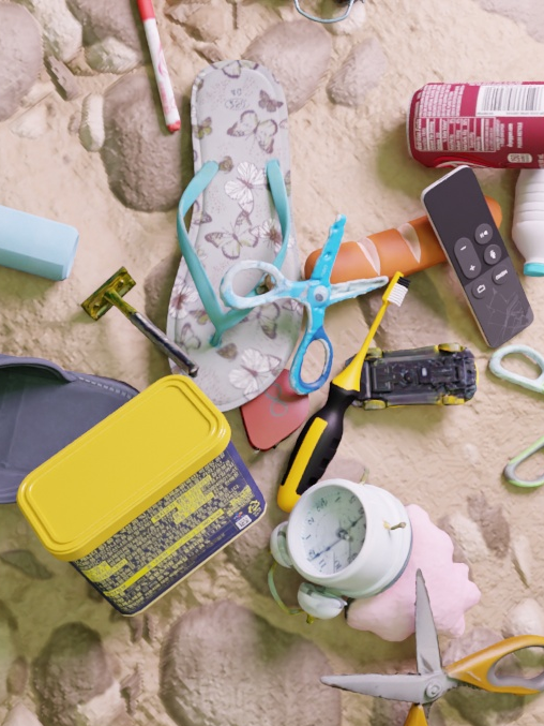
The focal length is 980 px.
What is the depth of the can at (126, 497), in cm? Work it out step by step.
Edges: (48, 552), (227, 419)
True size parallel to the image plane ≈ 15.0 cm
Apparent size = sqrt((227 - 48)^2 + (552 - 419)^2) = 223 px
Distance = focal length * true size / apparent size = 980 * 15.0 / 223 = 65.9 cm
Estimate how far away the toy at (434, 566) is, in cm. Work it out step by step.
Edges: (423, 509), (355, 629)
True size parallel to the image plane ≈ 10.3 cm
Apparent size = sqrt((423 - 355)^2 + (629 - 509)^2) = 138 px
Distance = focal length * true size / apparent size = 980 * 10.3 / 138 = 73.1 cm
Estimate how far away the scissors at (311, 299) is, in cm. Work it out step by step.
Edges: (233, 265), (326, 382)
True size parallel to the image plane ≈ 10.7 cm
Apparent size = sqrt((326 - 233)^2 + (382 - 265)^2) = 149 px
Distance = focal length * true size / apparent size = 980 * 10.7 / 149 = 70.4 cm
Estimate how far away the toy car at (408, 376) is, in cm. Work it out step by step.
Edges: (360, 379), (476, 373)
True size parallel to the image plane ≈ 8.9 cm
Apparent size = sqrt((476 - 360)^2 + (379 - 373)^2) = 116 px
Distance = focal length * true size / apparent size = 980 * 8.9 / 116 = 75.2 cm
